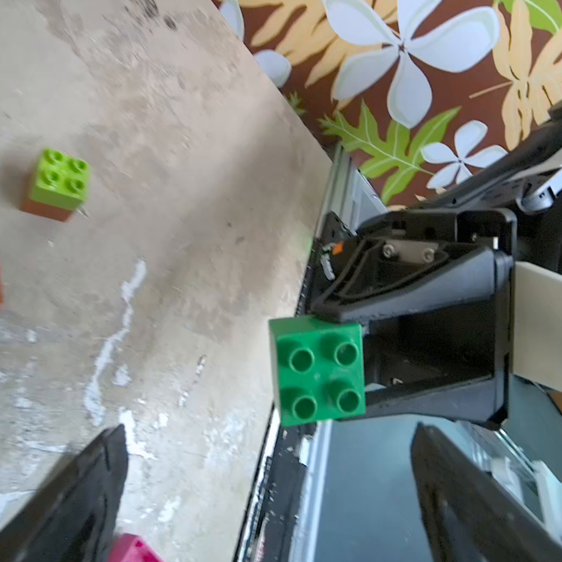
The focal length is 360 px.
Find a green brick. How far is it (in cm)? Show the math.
Position in the image: (316, 349)
Edges: (272, 372), (363, 367)
Span in the image = √((363 - 272)² + (372 - 367)²) = 91 px
True span ≈ 3.4 cm
Distance from the camera = focal length · true span / span in the image = 360 · 3.4 / 91 = 13.5 cm
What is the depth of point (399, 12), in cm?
57.5
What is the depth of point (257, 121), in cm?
54.8
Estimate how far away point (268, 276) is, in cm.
44.6
